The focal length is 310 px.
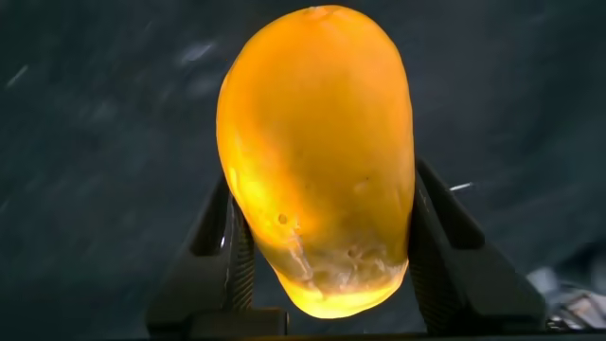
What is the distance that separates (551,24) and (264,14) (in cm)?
22.4

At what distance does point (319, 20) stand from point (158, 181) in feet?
0.463

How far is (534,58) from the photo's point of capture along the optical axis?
0.780 feet

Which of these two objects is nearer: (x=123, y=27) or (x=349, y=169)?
(x=349, y=169)

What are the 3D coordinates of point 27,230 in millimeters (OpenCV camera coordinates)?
(-142, 32, 159)

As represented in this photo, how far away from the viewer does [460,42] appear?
0.681 ft

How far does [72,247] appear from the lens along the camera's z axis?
0.171 m

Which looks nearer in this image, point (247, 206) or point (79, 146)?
point (247, 206)

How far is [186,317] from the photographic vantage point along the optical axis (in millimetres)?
62

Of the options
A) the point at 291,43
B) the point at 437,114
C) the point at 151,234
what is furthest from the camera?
the point at 437,114

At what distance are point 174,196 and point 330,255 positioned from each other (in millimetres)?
126

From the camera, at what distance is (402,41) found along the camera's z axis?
0.629 ft

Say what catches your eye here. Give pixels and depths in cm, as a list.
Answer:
- long yellow mango [317,151]: 6.8 cm

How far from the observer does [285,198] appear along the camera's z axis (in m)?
0.074

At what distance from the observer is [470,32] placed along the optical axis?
207 mm

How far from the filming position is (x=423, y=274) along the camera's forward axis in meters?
0.084

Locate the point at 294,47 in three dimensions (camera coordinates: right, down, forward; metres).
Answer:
(-0.001, -0.026, 0.065)

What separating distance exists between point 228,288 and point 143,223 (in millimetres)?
134
